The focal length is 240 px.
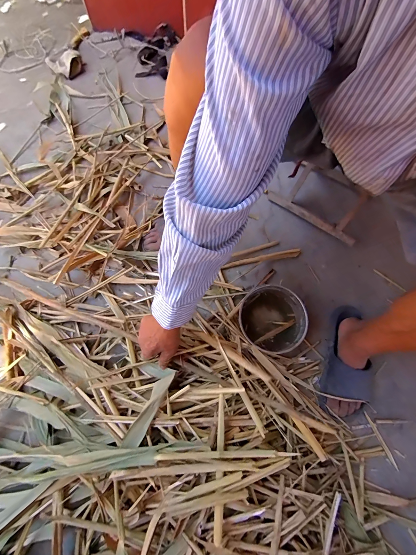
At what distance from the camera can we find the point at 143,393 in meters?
0.51

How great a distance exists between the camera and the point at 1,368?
1.960ft

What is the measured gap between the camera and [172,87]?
0.32 meters

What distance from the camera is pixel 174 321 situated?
0.42 meters

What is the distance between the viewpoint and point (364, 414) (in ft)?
1.92

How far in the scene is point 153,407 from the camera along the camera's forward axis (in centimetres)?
46.3

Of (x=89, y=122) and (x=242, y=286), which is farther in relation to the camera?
(x=89, y=122)

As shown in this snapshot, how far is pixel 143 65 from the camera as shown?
102.7 centimetres

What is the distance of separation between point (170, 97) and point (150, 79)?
89.6 cm

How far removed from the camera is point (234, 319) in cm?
63.2

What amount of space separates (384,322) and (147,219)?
0.65m

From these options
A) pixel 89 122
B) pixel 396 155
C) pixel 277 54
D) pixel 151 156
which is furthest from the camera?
pixel 89 122

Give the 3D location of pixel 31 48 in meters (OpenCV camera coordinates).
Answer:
(-0.857, -1.114, 1.166)

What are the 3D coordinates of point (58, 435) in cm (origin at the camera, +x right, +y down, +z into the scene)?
(-33.6, 35.6, 54.0)

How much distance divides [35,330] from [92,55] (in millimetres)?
1245

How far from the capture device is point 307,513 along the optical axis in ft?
1.46

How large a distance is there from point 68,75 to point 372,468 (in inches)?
67.58

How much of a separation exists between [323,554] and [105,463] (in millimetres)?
426

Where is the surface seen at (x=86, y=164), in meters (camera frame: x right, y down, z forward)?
(-0.429, -0.397, 0.843)

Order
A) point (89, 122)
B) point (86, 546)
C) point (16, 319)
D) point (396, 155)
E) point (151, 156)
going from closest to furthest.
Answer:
point (396, 155)
point (86, 546)
point (16, 319)
point (151, 156)
point (89, 122)

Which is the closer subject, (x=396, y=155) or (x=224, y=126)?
(x=224, y=126)

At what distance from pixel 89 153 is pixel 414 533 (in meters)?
1.29

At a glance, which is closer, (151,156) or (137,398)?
(137,398)
